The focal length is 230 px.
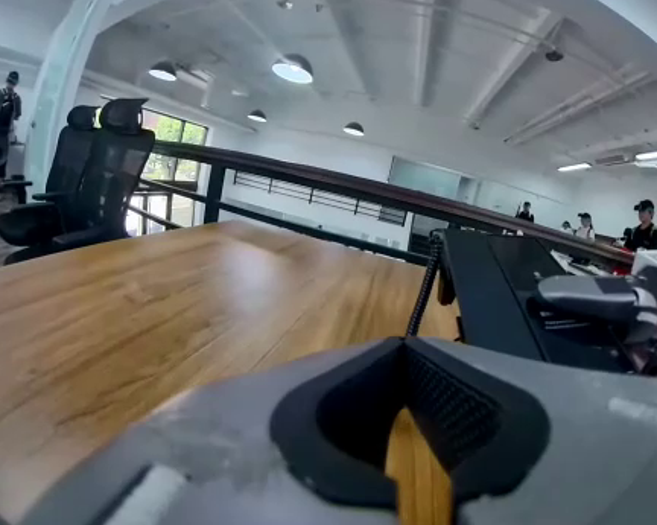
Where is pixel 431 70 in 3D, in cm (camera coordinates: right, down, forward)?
(159.6, -326.5, 277.3)

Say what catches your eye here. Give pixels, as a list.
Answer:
- telephone (504,288)
- bench (131,297)

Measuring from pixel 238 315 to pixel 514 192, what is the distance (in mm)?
5761

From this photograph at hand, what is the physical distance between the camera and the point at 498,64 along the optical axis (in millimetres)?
1961

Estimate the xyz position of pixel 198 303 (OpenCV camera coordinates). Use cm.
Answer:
(-20.1, 6.7, 35.4)

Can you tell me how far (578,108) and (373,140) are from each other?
4019mm

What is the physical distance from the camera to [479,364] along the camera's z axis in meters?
0.070

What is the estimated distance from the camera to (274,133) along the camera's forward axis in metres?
4.967

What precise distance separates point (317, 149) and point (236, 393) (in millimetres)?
5375

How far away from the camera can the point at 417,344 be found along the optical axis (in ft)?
0.315

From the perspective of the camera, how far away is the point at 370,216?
5.340 meters

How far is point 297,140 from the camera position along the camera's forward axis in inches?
191.84

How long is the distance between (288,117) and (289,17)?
2.578 m

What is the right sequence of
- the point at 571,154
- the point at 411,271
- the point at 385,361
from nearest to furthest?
the point at 385,361, the point at 411,271, the point at 571,154

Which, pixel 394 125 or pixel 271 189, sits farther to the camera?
pixel 271 189

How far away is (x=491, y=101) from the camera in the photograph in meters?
2.798

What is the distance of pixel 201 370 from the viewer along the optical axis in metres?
0.245

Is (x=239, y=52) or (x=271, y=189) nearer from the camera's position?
(x=239, y=52)
